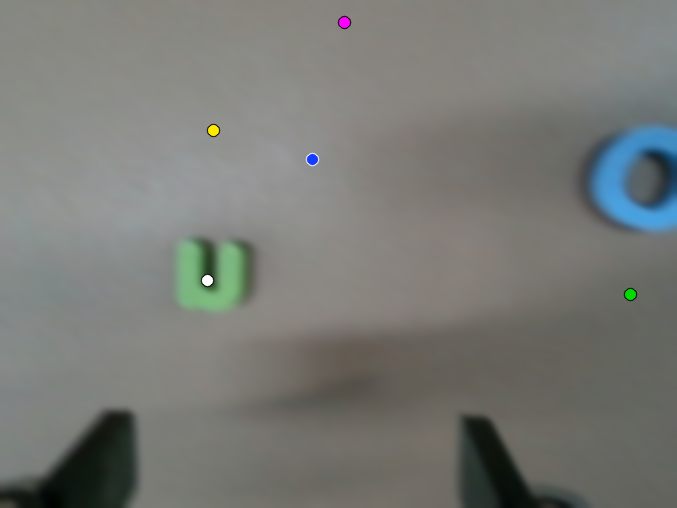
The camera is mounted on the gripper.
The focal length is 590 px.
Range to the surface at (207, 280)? 211 millimetres.
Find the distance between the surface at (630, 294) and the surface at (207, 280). 145 millimetres.
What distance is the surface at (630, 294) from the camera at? 198 millimetres.
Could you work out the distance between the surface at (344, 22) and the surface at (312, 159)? 48 millimetres.
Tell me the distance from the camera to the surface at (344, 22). 196 millimetres.
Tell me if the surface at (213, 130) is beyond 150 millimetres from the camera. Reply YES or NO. YES.
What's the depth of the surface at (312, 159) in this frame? 204 millimetres.
